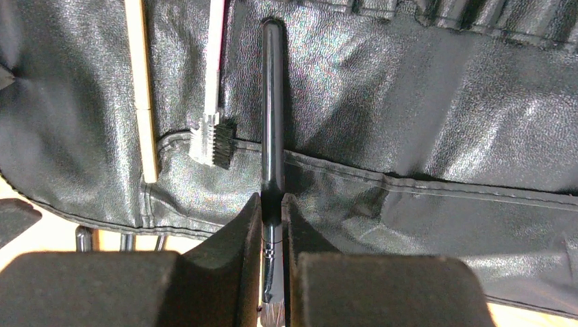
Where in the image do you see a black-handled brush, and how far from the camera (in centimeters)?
(272, 102), 12.5 centimeters

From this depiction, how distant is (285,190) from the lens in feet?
0.50

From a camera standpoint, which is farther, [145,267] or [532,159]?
[532,159]

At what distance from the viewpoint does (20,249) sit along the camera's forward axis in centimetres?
21.4

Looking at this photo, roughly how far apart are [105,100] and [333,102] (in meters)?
0.11

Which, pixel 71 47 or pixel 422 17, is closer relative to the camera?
pixel 422 17

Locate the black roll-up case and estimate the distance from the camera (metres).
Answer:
(424, 102), 0.126 metres

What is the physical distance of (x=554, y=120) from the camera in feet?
0.40

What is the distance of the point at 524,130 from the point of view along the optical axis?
0.12 meters

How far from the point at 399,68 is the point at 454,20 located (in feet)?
0.08

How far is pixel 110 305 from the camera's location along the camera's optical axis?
29mm

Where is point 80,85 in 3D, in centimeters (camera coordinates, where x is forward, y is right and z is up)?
(14.2, -10.2, 3.8)

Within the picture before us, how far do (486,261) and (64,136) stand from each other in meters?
0.23

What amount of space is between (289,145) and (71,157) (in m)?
0.12

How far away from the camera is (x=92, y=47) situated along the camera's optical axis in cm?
13.3

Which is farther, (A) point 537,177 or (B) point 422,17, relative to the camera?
(A) point 537,177

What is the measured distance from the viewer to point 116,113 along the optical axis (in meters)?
0.14

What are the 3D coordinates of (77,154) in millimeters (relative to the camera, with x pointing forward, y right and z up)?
(160, -117, 5)

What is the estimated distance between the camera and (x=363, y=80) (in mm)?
125

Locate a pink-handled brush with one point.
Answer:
(214, 67)
